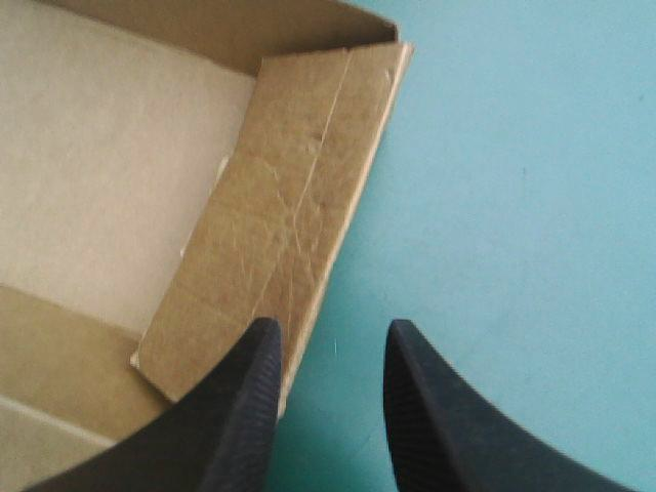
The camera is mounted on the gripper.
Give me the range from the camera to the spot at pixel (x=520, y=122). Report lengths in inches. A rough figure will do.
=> ~13 inches
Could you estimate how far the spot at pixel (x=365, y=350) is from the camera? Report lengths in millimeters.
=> ~296 millimeters
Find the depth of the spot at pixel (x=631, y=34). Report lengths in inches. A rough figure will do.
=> ~13 inches
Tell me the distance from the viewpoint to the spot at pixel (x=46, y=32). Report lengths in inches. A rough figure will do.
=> ~13 inches
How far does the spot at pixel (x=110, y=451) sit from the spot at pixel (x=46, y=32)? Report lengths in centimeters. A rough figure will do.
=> ~33 centimeters
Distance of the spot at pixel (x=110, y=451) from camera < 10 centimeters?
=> Yes
